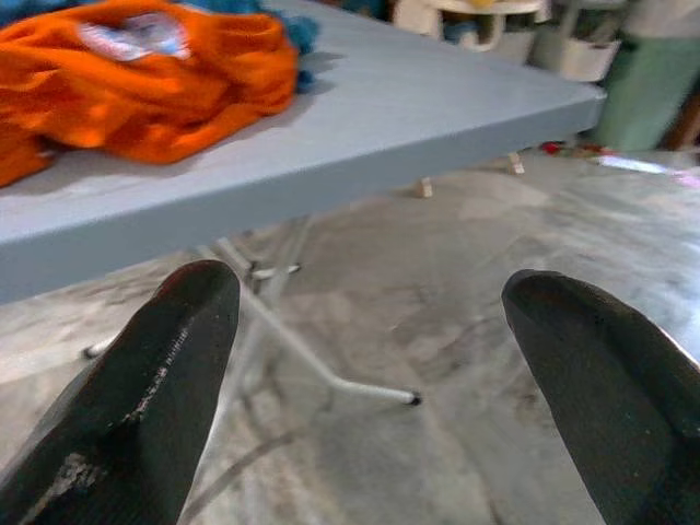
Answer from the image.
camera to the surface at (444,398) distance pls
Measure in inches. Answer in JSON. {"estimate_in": 39.7}
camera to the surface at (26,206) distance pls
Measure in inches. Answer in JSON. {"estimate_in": 10.5}
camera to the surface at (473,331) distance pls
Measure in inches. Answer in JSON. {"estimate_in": 46.1}
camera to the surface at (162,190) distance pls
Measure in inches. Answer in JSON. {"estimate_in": 11.4}
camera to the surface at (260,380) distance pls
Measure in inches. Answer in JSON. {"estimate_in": 40.3}
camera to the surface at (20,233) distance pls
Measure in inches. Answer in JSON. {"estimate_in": 9.7}
